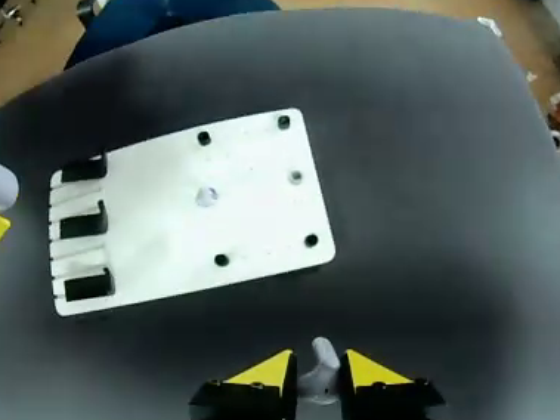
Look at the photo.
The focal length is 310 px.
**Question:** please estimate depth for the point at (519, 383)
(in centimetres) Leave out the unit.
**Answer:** 23.3

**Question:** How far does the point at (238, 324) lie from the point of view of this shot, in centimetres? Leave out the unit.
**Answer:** 26.1

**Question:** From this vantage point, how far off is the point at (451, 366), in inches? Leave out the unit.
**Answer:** 9.7

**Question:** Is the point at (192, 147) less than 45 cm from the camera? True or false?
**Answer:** True.

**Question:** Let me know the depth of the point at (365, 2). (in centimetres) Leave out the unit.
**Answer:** 139.1

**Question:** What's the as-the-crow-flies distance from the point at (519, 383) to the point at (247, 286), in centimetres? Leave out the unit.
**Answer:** 32.0

